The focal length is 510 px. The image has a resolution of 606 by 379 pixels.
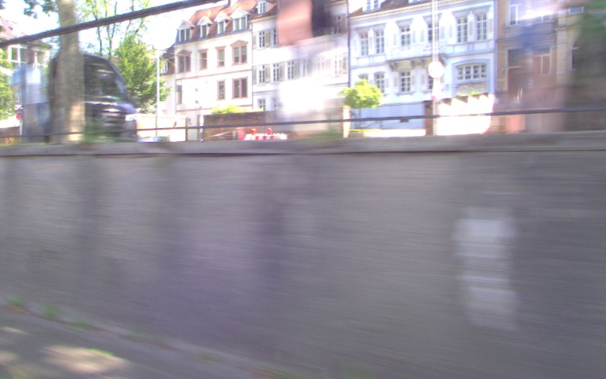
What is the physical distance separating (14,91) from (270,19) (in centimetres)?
393

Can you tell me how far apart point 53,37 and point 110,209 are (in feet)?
5.53

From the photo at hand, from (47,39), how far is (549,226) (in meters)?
4.20

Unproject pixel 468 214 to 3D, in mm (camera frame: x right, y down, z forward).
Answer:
(824, 119, 2659)

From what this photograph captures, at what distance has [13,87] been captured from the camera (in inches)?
209

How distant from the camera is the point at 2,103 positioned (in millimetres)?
4673

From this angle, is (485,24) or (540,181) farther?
(485,24)

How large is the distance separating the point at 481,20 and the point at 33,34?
3809 millimetres

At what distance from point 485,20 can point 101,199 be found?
294 cm

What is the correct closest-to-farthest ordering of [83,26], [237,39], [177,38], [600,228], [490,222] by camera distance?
1. [600,228]
2. [490,222]
3. [237,39]
4. [177,38]
5. [83,26]

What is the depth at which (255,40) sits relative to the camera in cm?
339

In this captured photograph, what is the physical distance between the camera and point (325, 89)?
3140 mm

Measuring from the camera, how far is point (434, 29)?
9.18 ft

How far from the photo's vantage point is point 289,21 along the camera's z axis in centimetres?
327

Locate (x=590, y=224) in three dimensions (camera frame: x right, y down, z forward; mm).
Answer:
(1284, 144, 2436)

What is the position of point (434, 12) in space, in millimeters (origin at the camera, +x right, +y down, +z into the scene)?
(713, -942, 2817)

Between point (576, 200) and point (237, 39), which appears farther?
point (237, 39)

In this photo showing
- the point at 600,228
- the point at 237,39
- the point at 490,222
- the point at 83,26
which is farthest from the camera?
the point at 83,26

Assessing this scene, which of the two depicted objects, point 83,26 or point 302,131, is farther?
point 83,26

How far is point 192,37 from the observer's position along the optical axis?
3579mm

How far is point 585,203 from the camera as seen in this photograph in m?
2.42

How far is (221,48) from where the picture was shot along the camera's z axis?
346 cm

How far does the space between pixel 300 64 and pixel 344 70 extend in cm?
91
